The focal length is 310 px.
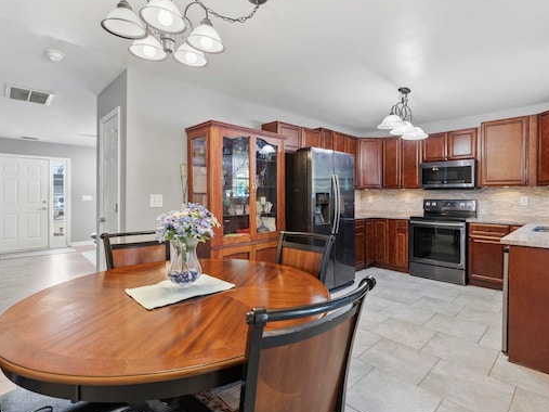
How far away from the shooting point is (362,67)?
2.86 metres

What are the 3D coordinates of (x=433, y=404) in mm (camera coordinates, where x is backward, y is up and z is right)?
(-1734, -1135, 915)

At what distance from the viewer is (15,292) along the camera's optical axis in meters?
4.01

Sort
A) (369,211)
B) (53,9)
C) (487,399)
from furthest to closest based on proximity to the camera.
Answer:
(369,211) > (53,9) > (487,399)

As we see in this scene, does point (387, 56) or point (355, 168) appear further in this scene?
point (355, 168)

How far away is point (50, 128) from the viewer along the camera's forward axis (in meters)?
5.65

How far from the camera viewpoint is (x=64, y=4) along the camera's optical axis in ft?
6.63

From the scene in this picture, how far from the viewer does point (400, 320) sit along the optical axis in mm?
2887

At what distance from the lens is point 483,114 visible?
14.1ft

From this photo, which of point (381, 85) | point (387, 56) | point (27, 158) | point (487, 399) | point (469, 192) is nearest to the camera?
point (487, 399)

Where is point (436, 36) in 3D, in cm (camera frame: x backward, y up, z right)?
(-226, 131, 125)

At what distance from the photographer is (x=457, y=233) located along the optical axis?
13.1 ft

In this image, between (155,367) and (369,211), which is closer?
(155,367)

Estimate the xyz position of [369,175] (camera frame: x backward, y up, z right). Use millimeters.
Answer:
(-5110, 528, 1628)

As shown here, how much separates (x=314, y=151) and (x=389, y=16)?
69.4 inches

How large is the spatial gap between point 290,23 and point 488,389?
273 centimetres

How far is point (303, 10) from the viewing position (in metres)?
2.00

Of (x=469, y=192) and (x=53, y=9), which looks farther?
(x=469, y=192)

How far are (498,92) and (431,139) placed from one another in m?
1.16

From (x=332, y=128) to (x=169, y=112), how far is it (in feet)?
9.56

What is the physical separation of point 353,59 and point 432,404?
2.64m

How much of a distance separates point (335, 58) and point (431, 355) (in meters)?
2.55

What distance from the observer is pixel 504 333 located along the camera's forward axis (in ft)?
7.30
